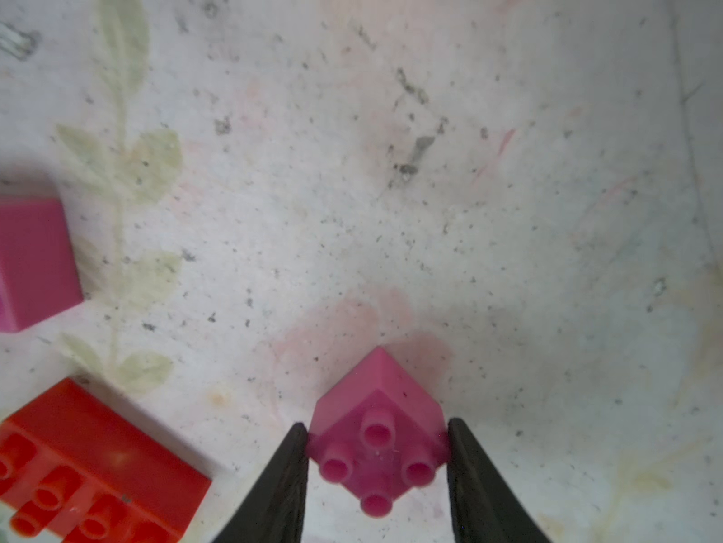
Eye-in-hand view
(1) Work out where to send the fingers, relative to themselves, to reach the pink square studded brick at 378,423. [millimetres] Reply in plain English.
Solution: That's 1 millimeter right, 19 millimeters up and 9 millimeters back.
